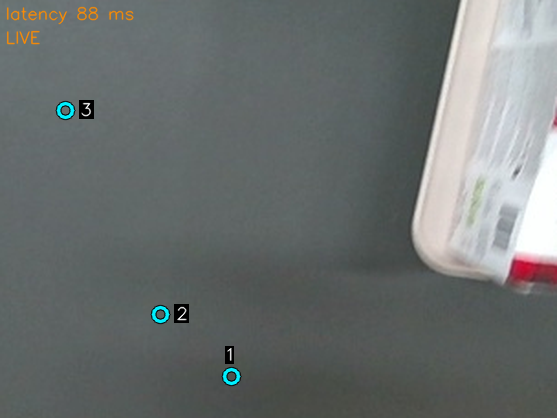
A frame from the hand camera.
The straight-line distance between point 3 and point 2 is 15.9 cm.
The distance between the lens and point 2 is 50.7 cm.
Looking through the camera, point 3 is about 47.5 cm away.
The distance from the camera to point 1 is 52.3 cm.
